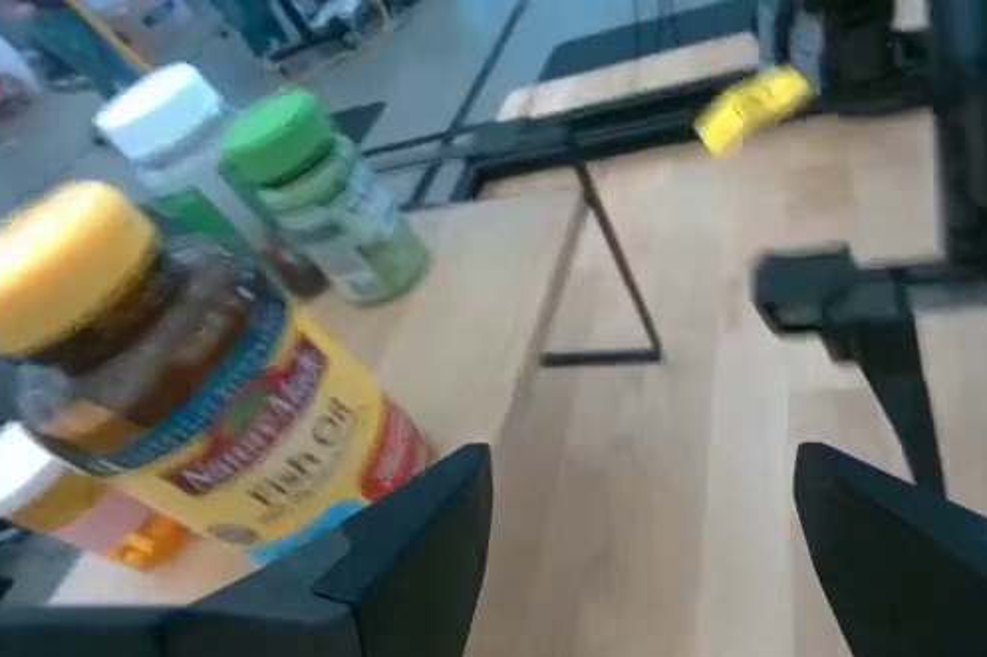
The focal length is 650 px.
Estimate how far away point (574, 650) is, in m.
0.328
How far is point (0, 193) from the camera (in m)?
3.804
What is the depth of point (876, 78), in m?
0.510
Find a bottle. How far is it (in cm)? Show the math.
Position in the image: (193, 395)
Edge pixels: (91, 473), (269, 280)
Span in the image = √((269 − 91)² + (473 − 280)²) = 263 px
True span ≈ 6.4 cm
Depth = focal length × true span ÷ span in the image = 650 × 6.4 ÷ 263 = 15.8 cm
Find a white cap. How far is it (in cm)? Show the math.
Position in the image: (157, 112)
Edge pixels: (114, 142), (206, 79)
Span in the image = √((206 − 114)² + (142 − 79)²) = 112 px
True span ≈ 4.9 cm
Depth = focal length × true span ÷ span in the image = 650 × 4.9 ÷ 112 = 28.4 cm
